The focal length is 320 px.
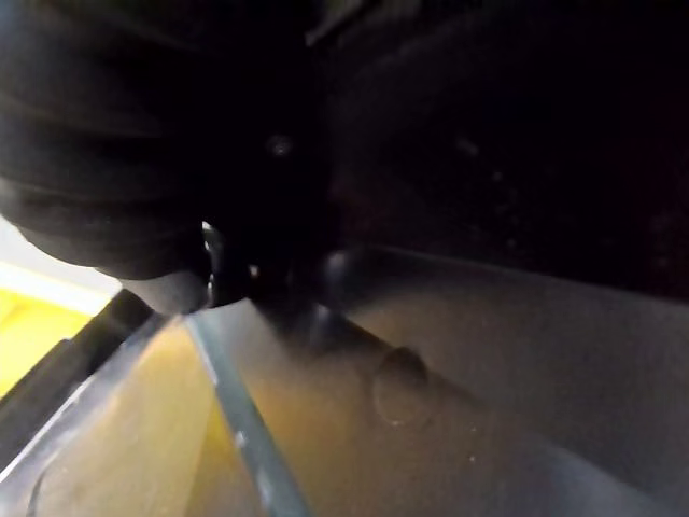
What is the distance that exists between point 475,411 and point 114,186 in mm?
64

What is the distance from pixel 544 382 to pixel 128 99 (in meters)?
0.070

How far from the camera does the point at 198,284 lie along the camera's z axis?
71 millimetres

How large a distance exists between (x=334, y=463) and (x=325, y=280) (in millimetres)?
42

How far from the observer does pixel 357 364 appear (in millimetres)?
73

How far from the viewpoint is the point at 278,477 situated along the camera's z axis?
73 mm

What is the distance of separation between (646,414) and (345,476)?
0.171ft

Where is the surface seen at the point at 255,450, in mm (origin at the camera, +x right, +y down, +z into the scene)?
(-19, 44, 80)

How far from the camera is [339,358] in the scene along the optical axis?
0.255ft

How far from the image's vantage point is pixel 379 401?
0.214 feet

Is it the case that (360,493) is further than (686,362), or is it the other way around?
(360,493)

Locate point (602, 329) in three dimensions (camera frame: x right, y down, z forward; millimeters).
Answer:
(37, 8, 46)

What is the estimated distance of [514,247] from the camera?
0.056m

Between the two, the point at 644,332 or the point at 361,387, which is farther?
the point at 361,387

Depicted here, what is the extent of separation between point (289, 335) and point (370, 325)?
0.095 ft

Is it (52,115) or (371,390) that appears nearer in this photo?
(52,115)

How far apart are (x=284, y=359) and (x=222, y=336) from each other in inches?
1.19

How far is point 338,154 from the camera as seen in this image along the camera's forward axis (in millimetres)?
67

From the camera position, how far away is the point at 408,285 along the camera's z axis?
0.069m

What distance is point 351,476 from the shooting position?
2.57 inches

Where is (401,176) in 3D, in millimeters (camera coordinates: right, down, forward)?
(13, -19, 64)
